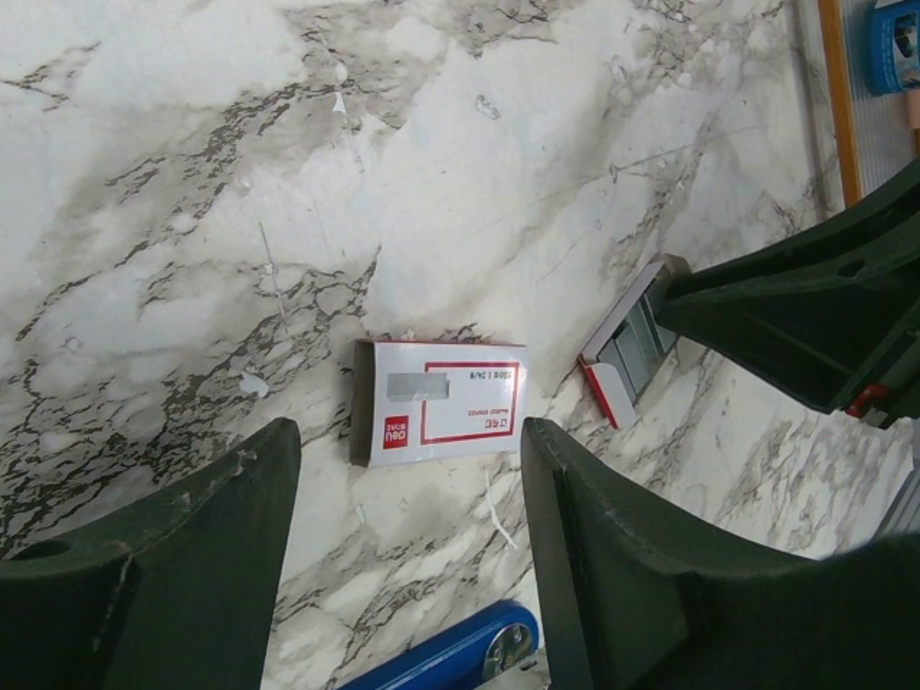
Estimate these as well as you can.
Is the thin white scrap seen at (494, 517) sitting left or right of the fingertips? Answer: right
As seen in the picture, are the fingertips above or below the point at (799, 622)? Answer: above
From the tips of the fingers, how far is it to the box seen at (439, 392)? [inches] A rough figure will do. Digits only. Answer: 2
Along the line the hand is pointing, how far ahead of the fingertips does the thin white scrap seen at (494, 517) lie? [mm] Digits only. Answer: 25
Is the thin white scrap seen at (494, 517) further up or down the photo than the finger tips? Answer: down
